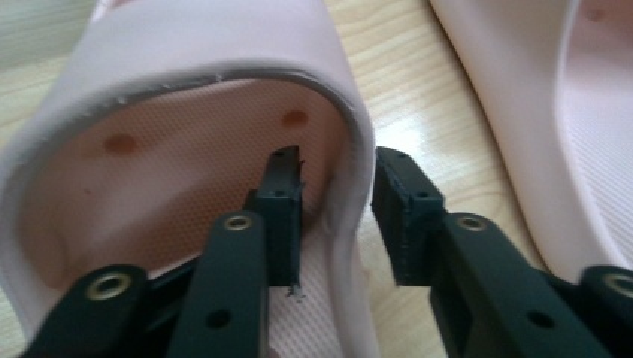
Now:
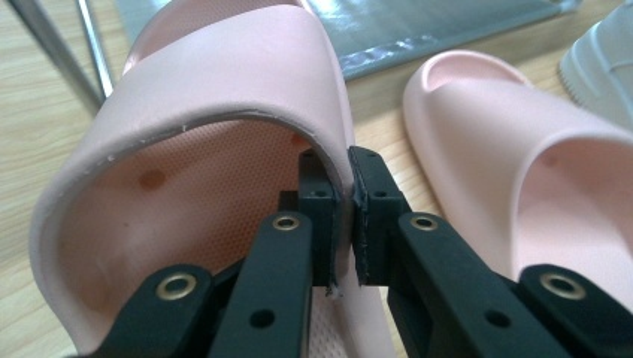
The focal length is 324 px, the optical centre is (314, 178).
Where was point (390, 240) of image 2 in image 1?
on the gripper
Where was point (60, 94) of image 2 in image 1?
out of view
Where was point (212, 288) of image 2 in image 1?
on the gripper
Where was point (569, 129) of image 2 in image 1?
out of view
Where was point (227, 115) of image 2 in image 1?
moved
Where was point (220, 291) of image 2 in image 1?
on the gripper
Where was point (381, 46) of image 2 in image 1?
out of view
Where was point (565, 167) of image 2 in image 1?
[615, 19]
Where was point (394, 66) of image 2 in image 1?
out of view
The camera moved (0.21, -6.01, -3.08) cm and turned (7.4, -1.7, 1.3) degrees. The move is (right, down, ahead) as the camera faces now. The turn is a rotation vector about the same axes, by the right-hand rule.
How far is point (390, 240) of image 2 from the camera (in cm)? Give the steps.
Same point in image 1: it moves with the camera, so can't triangulate
Depth ≈ 8.1 cm
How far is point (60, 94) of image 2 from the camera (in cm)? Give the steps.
Same point in image 1: out of view, so can't triangulate
Depth ≈ 23.7 cm
